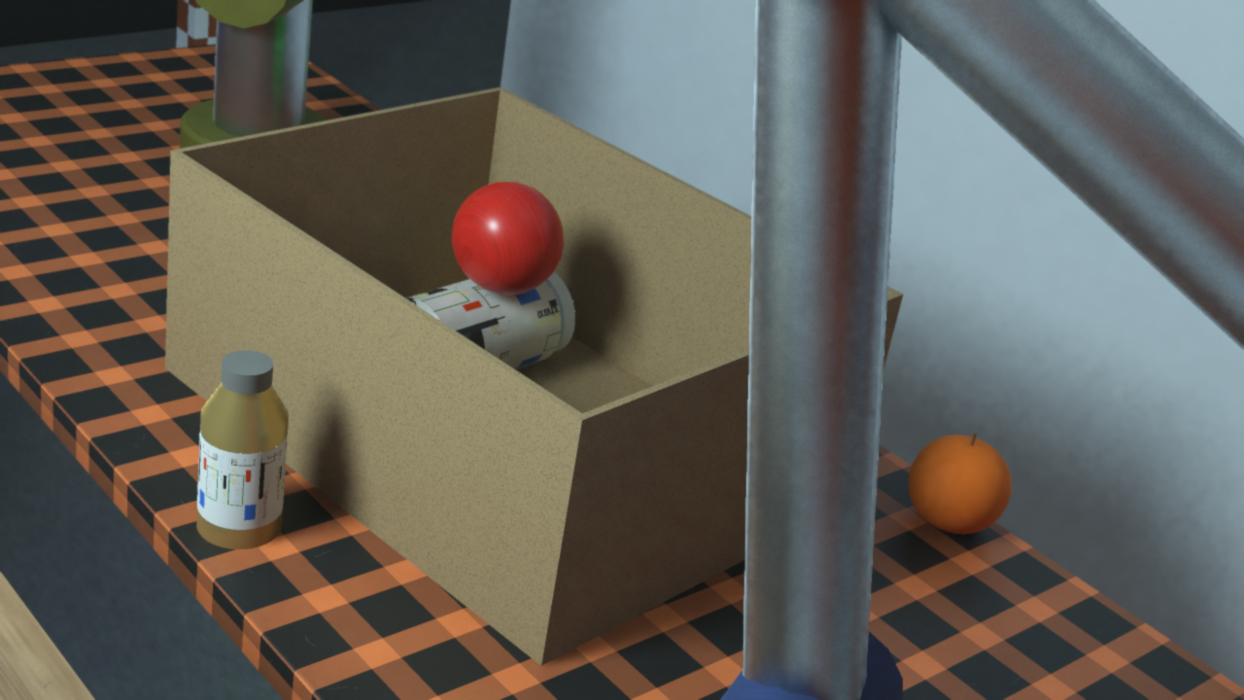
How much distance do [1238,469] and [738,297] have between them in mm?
507

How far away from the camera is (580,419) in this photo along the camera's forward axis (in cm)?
89.7

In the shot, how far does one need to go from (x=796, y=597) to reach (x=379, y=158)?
0.630 m

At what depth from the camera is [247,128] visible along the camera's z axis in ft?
4.900

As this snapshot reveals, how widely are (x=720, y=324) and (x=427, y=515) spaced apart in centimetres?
29.9

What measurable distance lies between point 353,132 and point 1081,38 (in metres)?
0.712

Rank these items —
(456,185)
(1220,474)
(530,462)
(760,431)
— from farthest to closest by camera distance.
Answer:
(1220,474), (456,185), (530,462), (760,431)

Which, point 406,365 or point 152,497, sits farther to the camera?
point 152,497

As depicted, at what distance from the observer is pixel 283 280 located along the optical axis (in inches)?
41.95

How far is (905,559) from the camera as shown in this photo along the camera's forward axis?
1133 millimetres

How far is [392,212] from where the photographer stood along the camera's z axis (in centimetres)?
129.2

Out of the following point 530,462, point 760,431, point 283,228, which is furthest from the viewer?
point 283,228

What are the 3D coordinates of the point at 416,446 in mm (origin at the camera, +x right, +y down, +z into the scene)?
(-125, 59, 1010)

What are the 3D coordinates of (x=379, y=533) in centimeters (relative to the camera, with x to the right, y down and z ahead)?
(-15.5, 11.7, 106.1)

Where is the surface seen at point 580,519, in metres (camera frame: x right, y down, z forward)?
(-0.023, 0.096, 0.939)

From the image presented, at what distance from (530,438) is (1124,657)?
1.403 feet

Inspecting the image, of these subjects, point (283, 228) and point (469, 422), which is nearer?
point (469, 422)

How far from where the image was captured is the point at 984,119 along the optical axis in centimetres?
153.8

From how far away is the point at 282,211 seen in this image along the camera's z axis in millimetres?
1210

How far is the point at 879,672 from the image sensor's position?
80.1 cm

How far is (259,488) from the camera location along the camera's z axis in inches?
39.88

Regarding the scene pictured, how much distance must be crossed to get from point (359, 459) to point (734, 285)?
0.307 metres
